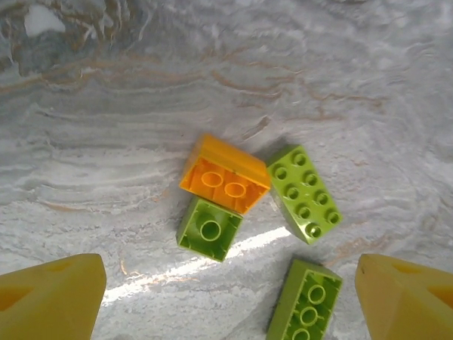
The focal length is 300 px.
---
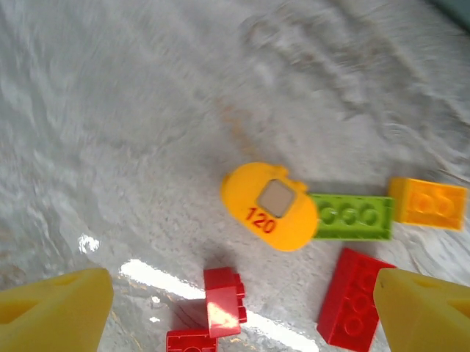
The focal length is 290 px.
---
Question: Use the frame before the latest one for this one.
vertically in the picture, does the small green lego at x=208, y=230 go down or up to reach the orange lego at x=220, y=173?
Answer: up

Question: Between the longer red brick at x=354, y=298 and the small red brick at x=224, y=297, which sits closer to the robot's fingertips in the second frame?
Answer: the small red brick

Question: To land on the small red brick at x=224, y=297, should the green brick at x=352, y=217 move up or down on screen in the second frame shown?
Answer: down

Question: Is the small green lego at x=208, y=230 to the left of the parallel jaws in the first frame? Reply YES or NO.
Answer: YES

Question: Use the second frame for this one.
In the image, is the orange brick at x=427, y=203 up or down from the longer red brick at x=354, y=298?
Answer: up

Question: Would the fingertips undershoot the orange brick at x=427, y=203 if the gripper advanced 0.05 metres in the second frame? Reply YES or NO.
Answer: YES

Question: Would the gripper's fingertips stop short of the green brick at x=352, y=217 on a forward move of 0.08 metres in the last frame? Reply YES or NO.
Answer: YES

